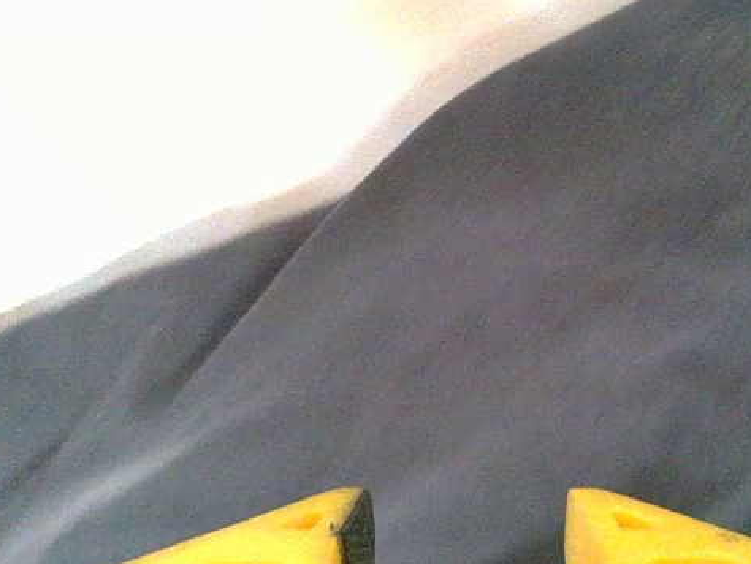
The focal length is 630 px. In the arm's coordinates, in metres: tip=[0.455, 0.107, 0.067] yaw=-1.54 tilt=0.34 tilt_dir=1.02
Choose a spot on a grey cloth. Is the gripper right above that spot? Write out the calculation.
Grey cloth: at (659, 270)
Where the gripper would land: (535, 372)
Offset right in the image ~ 0.026 m
Offset up in the image ~ 0.026 m
Image right, in the arm's axes = (cos(yaw), sin(yaw)) = (cos(-1.54), sin(-1.54)) = (0.031, -1.000)
Image up, in the arm's axes = (-sin(yaw), cos(yaw)) = (1.000, 0.031)
Move = offset right * image right + offset up * image up = 0.026 * (0.031, -1.000) + 0.026 * (1.000, 0.031) = (0.027, -0.025) m
New position = tip + move = (0.455, 0.107) + (0.027, -0.025) = (0.482, 0.082) m
Length of the move = sqrt(0.027**2 + (-0.025)**2) = 0.037 m
Lined up (within 0.02 m)? 0.037 >= 0.02, so no
